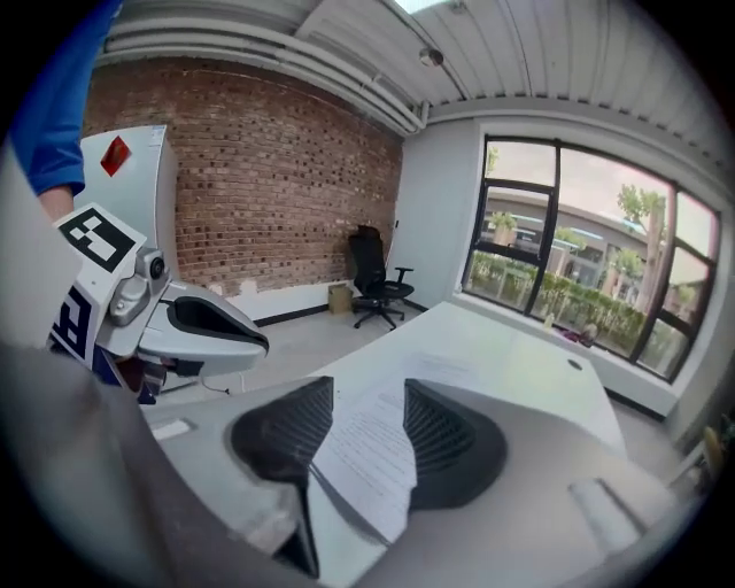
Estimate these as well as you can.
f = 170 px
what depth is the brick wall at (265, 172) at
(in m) 1.21
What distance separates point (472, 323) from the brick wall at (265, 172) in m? 1.84
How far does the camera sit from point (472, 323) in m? 0.52
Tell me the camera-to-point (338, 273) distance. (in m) 2.16
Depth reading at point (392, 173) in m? 2.17
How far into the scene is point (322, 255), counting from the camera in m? 1.92
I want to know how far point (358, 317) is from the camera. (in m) 2.09
